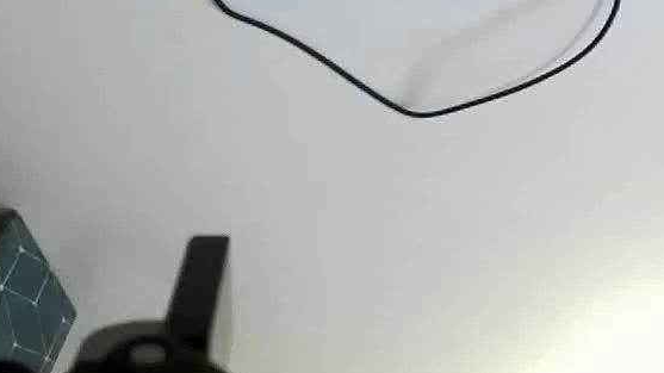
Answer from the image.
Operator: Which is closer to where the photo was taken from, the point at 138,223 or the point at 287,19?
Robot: The point at 287,19 is in front.
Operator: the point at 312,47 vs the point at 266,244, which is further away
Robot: The point at 266,244 lies farther out.
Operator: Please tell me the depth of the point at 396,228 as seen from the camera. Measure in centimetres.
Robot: I'd say 65.9 cm.
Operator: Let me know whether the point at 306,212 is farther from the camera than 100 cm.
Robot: no
